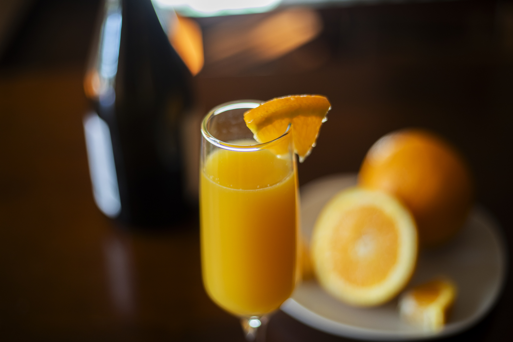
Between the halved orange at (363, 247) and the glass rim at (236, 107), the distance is 144 mm.
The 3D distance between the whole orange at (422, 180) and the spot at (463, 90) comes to 182 mm.
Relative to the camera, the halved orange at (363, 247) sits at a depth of 493 mm.
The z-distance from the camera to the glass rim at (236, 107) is 409 mm.
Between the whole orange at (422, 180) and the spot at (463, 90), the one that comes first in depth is the whole orange at (422, 180).
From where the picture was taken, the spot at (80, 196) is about 568 mm away.
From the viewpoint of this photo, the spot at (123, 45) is 510 mm away.
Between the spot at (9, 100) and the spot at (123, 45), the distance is 198 mm.
